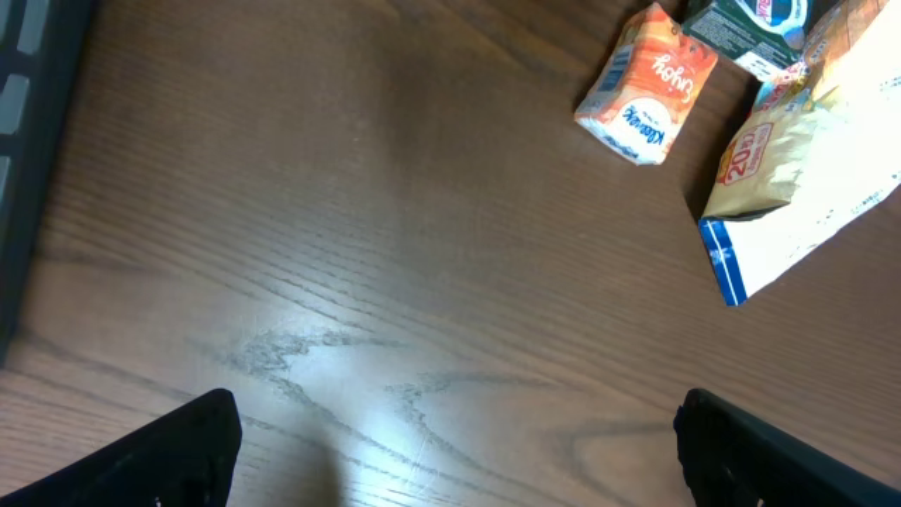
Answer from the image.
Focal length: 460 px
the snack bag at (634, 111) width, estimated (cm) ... 5
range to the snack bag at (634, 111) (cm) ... 25
